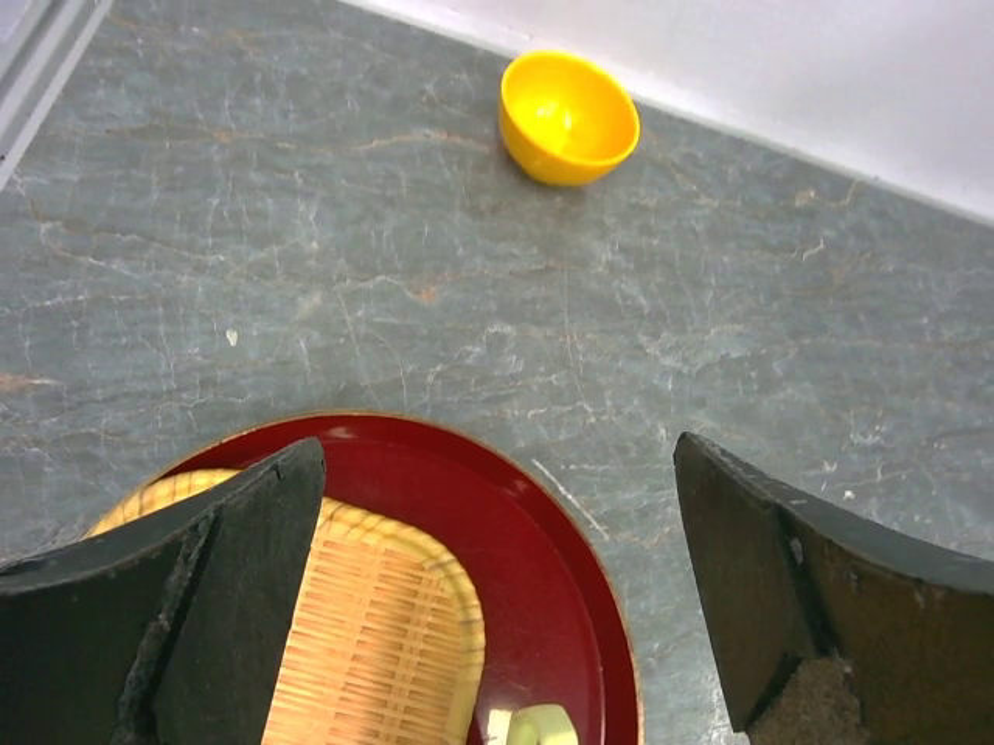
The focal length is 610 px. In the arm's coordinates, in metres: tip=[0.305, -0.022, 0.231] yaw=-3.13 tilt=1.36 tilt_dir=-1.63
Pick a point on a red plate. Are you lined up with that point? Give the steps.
Red plate: pixel (556, 640)
Where the gripper would land if it went straight down: (394, 573)
Offset right in the picture: about 0.098 m
Offset up in the picture: about -0.030 m
Picture right, in the arm's axes = (cos(yaw), sin(yaw)) = (cos(-3.13), sin(-3.13)) = (-1.000, -0.012)
Picture up, in the arm's axes = (-sin(yaw), cos(yaw)) = (0.012, -1.000)
Move = offset right * picture right + offset up * picture up = 0.098 * (-1.000, -0.012) + (-0.030) * (0.012, -1.000) = (-0.098, 0.029) m
Target = tip + move = (0.305, -0.022) + (-0.098, 0.029) = (0.207, 0.007) m
Length of the move = sqrt((-0.098)^2 + 0.029^2) = 0.102 m
Lined up (within 0.02 m)? 0.102 >= 0.02, so no
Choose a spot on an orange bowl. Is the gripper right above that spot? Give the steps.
Orange bowl: pixel (567, 115)
Where the gripper would land if it went straight down: (394, 573)
Offset right in the picture: about 0.109 m
Offset up in the picture: about 0.360 m
Picture right, in the arm's axes = (cos(yaw), sin(yaw)) = (cos(-3.13), sin(-3.13)) = (-1.000, -0.012)
Picture up, in the arm's axes = (-sin(yaw), cos(yaw)) = (0.012, -1.000)
Move = offset right * picture right + offset up * picture up = 0.109 * (-1.000, -0.012) + 0.360 * (0.012, -1.000) = (-0.105, -0.361) m
Target = tip + move = (0.305, -0.022) + (-0.105, -0.361) = (0.200, -0.383) m
Length of the move = sqrt((-0.105)^2 + (-0.361)^2) = 0.376 m
Lined up (within 0.02 m)? 0.376 >= 0.02, so no
